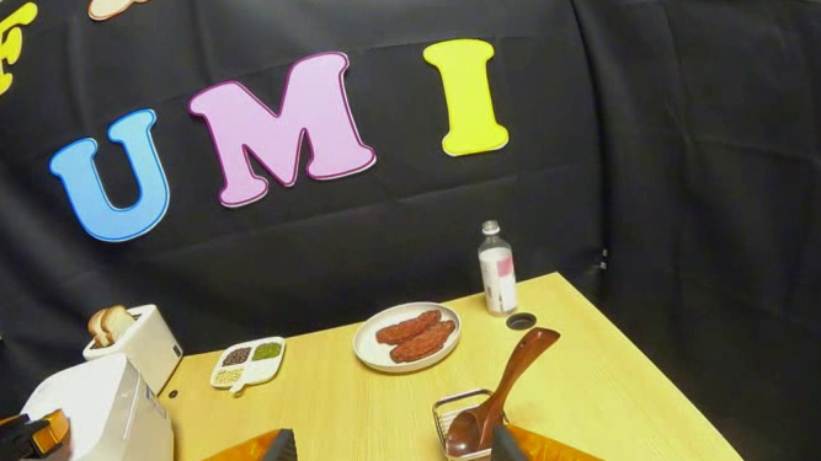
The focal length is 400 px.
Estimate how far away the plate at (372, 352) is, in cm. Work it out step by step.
True size ~ 19.9 cm
Opposite edges: (353, 338), (458, 338)
Size in pixels = 458 - 353 = 105 px
Depth = focal length * true size / size in pixels = 400 * 19.9 / 105 = 75.8 cm
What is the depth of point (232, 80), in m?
0.712
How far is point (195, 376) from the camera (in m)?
0.753
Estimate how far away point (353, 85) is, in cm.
76.3
